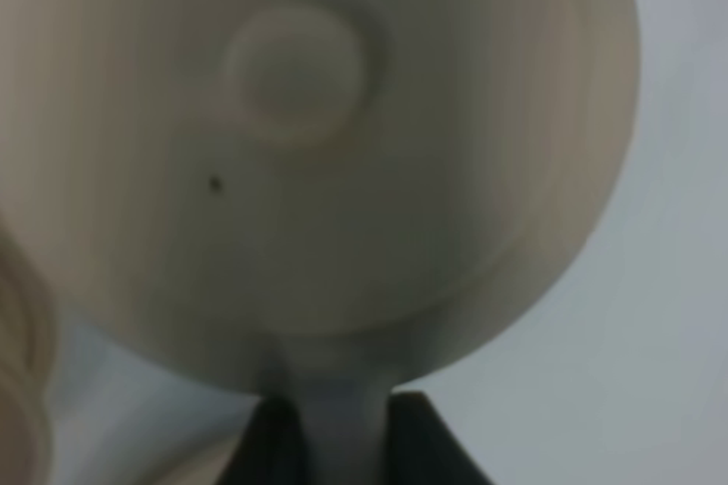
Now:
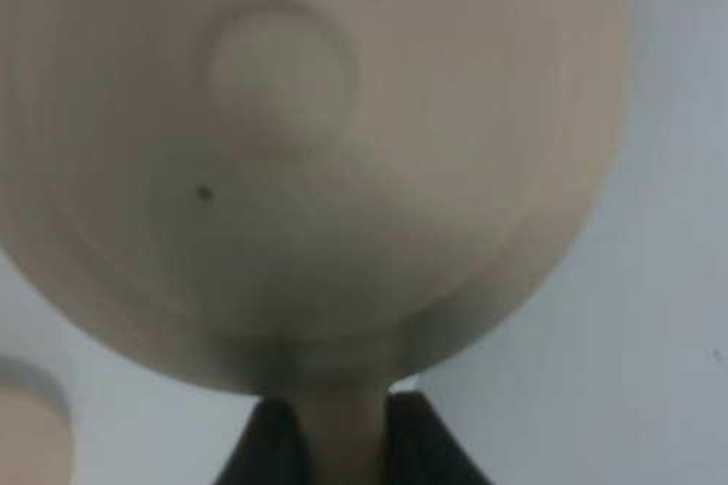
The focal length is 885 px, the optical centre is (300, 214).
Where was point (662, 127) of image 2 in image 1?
out of view
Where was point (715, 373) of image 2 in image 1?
out of view
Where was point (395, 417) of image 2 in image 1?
on the gripper
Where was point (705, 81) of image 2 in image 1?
out of view
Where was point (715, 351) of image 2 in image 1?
out of view
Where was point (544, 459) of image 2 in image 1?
out of view
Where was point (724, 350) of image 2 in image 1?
out of view
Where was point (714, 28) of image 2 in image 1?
out of view
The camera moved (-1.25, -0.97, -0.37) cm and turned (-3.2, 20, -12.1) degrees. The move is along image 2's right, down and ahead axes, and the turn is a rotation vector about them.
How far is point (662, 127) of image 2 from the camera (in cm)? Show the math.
Match in image 1: out of view, so can't triangulate
Estimated depth ≈ 41.0 cm
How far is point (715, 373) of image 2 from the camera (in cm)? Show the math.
Match in image 1: out of view, so can't triangulate
Estimated depth ≈ 40.6 cm
